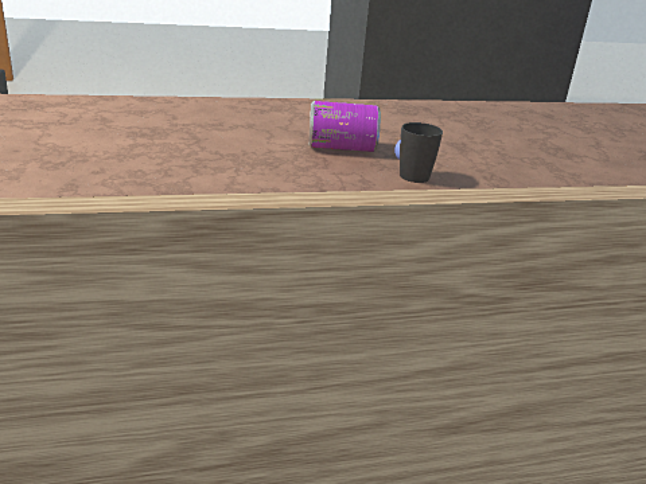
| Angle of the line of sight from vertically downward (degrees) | 62 |
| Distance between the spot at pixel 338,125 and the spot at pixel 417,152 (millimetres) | 146 |
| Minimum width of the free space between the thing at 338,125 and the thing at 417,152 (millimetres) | 57 |
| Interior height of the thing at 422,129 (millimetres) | 73 |
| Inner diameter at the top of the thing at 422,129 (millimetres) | 56 |
